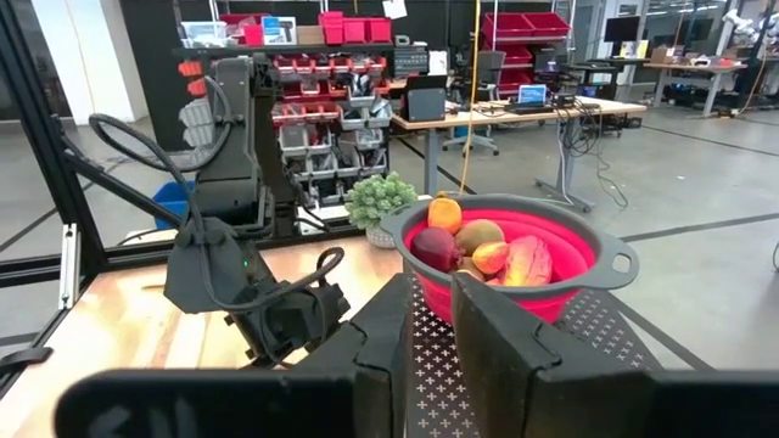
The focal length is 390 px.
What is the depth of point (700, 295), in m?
2.04
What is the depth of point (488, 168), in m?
4.02
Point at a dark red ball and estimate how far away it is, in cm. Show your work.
Location: (435, 247)
Opposite edges: (413, 236), (458, 258)
Apparent span = √((458 - 413)² + (258 - 236)²) = 50 px
Physical span ≈ 4.8 cm
Depth = focal length × physical span / apparent span = 390 × 4.8 / 50 = 37.4 cm
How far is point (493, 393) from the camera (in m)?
0.07
